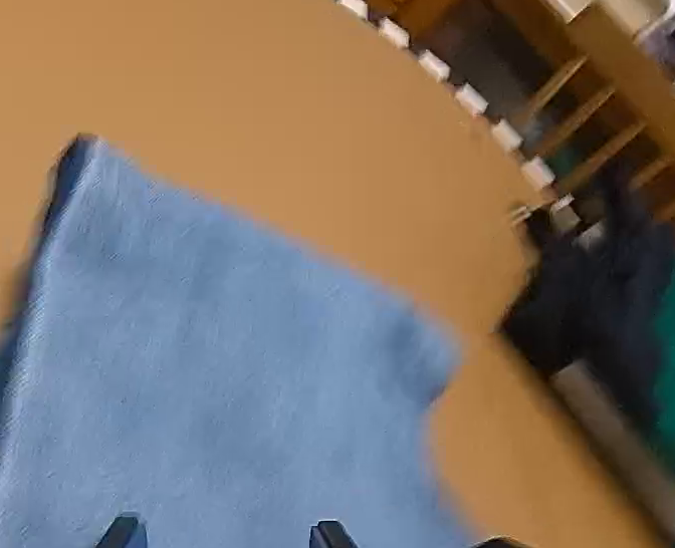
Q: What's the z-distance of pixel (533,235) from the camera? (Unit: cm)
A: 56.6 centimetres
Q: What's the z-distance of pixel (361,184) from the camera? (Unit: cm)
A: 44.7 centimetres
Q: What's the z-distance of pixel (486,453) from the camera? (Unit: cm)
A: 38.4 centimetres
Q: What's the z-distance of pixel (16,79) from the camera? (Unit: cm)
A: 30.8 centimetres
Q: What's the z-distance of pixel (542,434) from the camera? (Unit: cm)
A: 43.5 centimetres
Q: What's the z-distance of pixel (673,250) from the camera? (Unit: cm)
A: 55.6 centimetres
Q: I'd like the distance from the camera to pixel (364,37). (Unit: cm)
A: 57.8 centimetres
Q: Find the real distance, not the image one, between pixel (542,434) and pixel (486,453). (Unit: cm)
A: 6.8 centimetres
